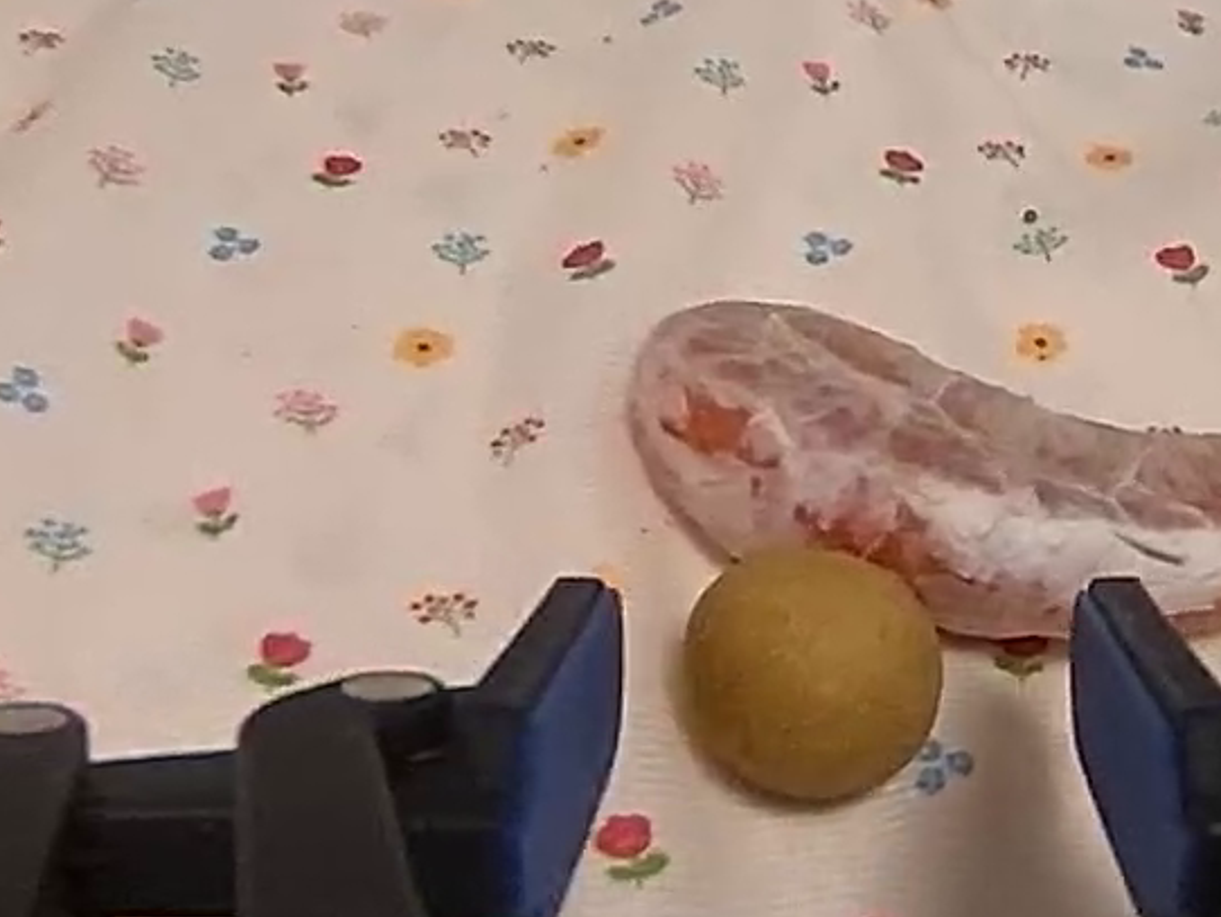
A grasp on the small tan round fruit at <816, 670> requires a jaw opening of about 0.03 meters.
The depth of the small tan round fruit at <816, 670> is 0.16 meters.
